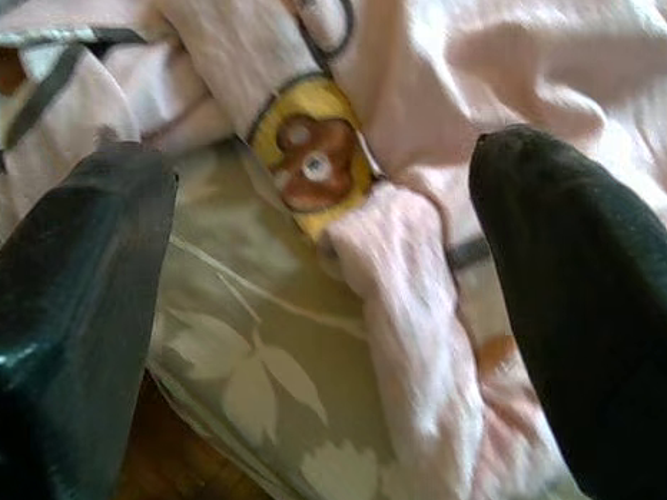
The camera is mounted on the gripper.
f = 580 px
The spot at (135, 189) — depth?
7.4 centimetres
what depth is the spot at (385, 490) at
24.1 centimetres
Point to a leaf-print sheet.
(251, 394)
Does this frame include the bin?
no
